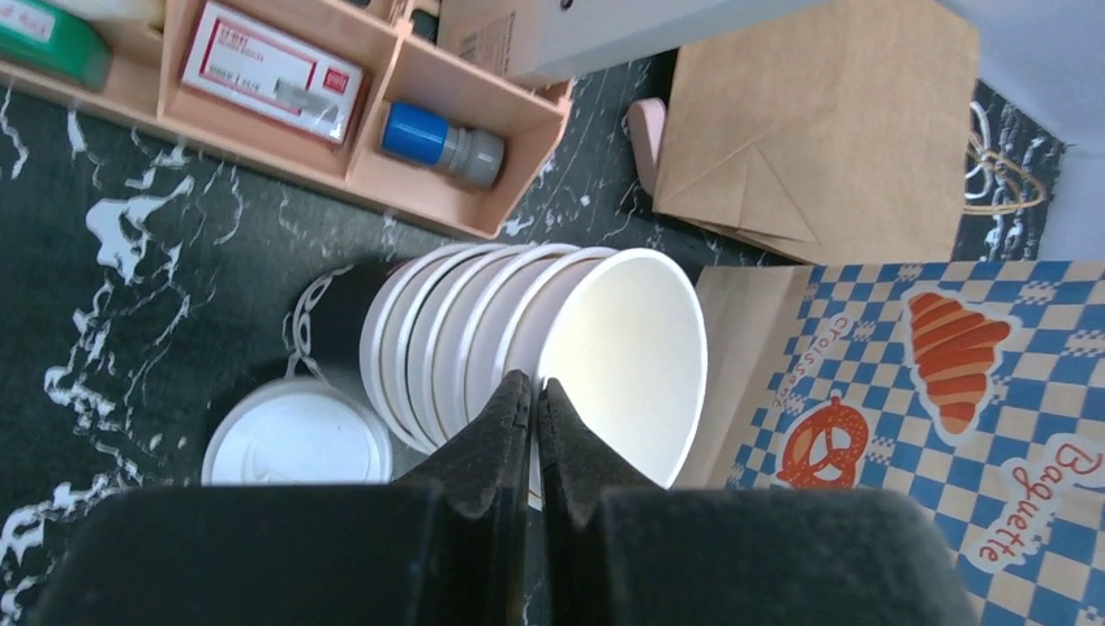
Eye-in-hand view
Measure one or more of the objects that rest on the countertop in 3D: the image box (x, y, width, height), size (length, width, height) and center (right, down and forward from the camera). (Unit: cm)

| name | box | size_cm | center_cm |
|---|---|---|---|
| pink object | [627, 98, 40, 98] | [5.8, 2.0, 2.3] | [6.1, -11.1, 38.3] |

